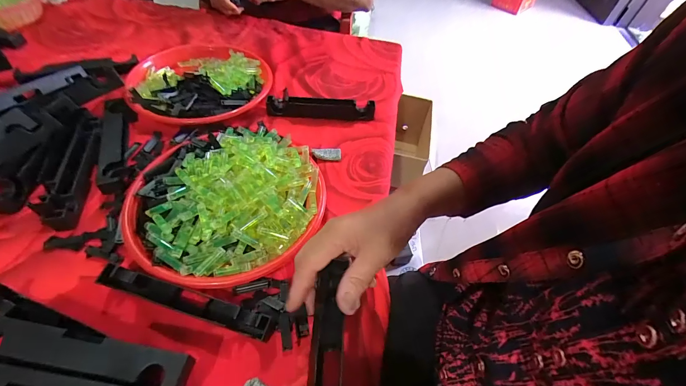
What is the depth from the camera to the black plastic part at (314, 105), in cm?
57.2
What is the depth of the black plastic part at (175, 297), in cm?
34.8
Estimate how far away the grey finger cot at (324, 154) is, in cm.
51.7
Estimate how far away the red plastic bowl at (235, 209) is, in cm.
42.1
